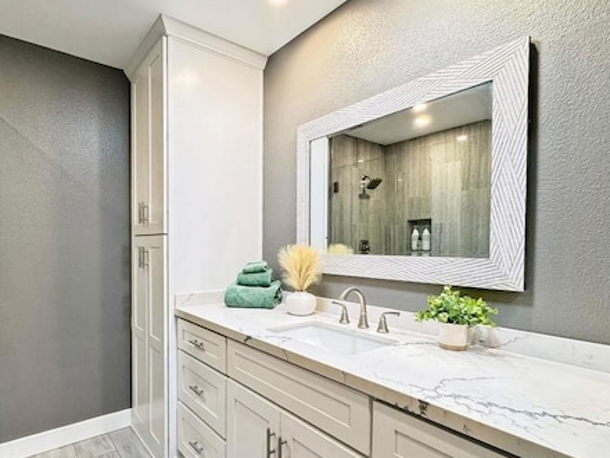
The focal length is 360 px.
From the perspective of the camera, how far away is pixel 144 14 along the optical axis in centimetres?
191

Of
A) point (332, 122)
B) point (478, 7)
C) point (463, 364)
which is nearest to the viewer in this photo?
point (463, 364)

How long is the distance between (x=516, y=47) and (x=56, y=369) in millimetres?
2868

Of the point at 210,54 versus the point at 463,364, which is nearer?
the point at 463,364

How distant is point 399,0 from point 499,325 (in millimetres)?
1394

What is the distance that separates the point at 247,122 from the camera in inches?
92.0

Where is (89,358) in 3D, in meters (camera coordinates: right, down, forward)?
(-1.44, 0.86, 2.31)

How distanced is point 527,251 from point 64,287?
8.21ft

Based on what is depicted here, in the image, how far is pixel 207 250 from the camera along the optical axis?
7.01 feet

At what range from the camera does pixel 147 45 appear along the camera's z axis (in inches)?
84.0

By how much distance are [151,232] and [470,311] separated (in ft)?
5.73

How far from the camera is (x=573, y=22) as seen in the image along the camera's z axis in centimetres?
117

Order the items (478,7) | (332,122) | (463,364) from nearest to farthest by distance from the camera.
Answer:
(463,364) < (478,7) < (332,122)

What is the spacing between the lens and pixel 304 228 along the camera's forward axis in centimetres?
205

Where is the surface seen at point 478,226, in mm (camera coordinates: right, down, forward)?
(623, -5, 1364)

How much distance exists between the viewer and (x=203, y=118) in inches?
84.0

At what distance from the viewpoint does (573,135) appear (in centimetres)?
116

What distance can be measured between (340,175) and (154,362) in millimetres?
1543

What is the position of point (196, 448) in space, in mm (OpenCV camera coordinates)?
(-554, 1111, 1780)

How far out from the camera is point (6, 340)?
6.68 ft

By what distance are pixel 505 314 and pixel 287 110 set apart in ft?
5.18
